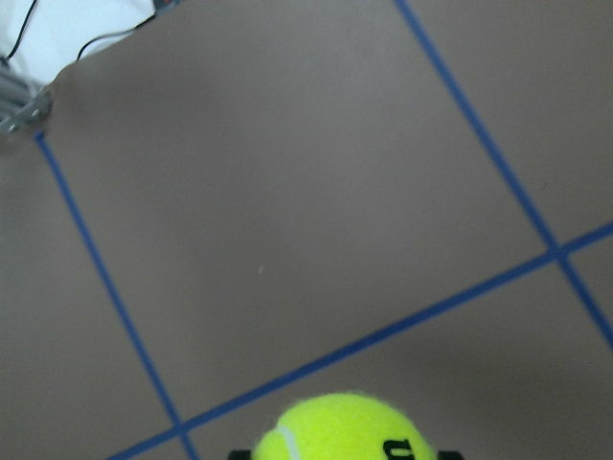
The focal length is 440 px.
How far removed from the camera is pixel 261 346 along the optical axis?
43.5cm

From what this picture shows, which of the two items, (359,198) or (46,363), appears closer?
(359,198)

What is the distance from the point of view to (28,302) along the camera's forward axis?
49.6 cm

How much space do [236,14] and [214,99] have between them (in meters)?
0.089

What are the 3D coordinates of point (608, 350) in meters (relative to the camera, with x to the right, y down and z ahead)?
(0.254, 0.102, 0.369)

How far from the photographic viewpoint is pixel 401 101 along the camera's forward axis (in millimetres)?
413

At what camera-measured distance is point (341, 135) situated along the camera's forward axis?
0.425m

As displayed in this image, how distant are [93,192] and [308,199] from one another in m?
0.241

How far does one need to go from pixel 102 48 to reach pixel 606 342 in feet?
1.885

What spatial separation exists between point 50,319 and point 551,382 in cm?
50.8

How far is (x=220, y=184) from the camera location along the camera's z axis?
17.72 inches

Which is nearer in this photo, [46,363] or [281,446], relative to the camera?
[281,446]

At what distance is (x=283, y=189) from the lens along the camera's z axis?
0.436 metres

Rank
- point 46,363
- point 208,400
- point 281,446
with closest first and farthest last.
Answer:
point 281,446 < point 208,400 < point 46,363

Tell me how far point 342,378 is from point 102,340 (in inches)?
10.26

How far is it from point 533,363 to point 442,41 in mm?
299

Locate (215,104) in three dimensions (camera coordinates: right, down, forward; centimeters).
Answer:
(-9.4, -12.7, 45.4)

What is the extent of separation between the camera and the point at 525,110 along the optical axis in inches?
15.34

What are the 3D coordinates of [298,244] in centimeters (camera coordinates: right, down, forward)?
(-0.8, 1.6, 43.0)

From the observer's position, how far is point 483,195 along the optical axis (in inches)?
15.55

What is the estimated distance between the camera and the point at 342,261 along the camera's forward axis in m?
0.421

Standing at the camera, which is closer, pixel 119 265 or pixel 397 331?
pixel 397 331

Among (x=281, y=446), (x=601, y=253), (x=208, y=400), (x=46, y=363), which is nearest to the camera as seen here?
(x=281, y=446)
